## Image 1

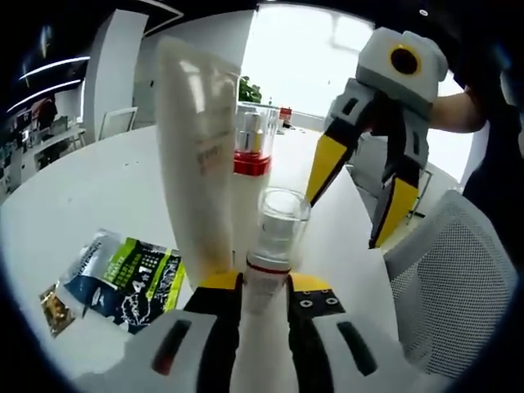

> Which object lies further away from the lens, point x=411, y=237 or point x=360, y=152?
Point x=360, y=152.
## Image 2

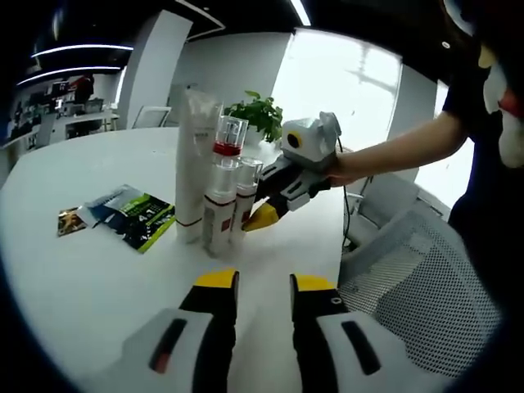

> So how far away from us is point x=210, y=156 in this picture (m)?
0.19 m.
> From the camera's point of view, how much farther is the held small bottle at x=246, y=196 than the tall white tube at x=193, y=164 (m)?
0.04 m.
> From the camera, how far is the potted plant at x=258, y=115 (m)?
0.91 m.
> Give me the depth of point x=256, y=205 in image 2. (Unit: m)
0.37 m.
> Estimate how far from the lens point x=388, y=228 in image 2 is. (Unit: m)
0.22 m.
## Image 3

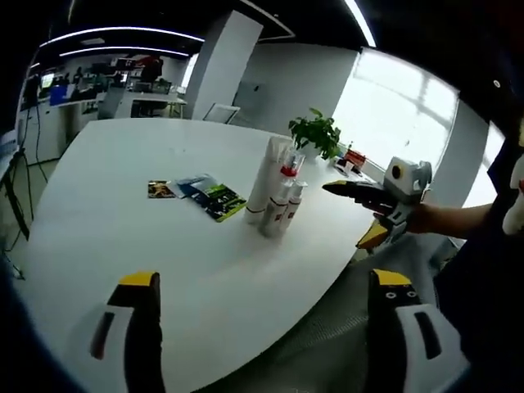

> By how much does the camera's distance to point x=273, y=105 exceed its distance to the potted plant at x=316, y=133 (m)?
1.97 m.
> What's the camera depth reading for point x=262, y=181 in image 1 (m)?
0.12 m.
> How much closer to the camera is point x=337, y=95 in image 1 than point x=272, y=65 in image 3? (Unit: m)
0.91 m.
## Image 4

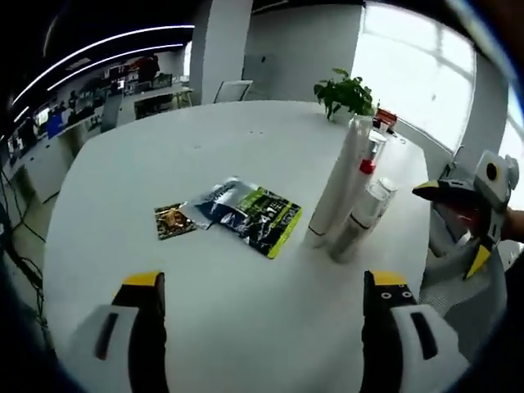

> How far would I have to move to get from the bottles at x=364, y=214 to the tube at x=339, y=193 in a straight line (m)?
0.04 m.
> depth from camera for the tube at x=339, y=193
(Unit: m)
0.17 m.
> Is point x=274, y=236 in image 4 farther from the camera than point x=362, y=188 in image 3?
No.
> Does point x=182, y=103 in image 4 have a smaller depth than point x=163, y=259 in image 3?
No.
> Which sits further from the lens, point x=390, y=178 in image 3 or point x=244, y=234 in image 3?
Point x=244, y=234 in image 3.
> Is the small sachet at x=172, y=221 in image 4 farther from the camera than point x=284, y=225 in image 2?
No.
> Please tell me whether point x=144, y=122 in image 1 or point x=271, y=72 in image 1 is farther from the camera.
Point x=144, y=122 in image 1.
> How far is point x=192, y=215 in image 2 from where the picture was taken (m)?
0.20 m.
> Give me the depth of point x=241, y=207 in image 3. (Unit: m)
0.41 m.
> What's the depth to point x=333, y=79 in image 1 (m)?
1.81 m.
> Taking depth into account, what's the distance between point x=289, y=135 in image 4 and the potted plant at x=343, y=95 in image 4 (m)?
0.50 m.
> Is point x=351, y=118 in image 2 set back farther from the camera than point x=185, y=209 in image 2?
Yes.
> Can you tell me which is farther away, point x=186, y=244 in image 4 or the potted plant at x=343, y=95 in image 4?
The potted plant at x=343, y=95 in image 4.
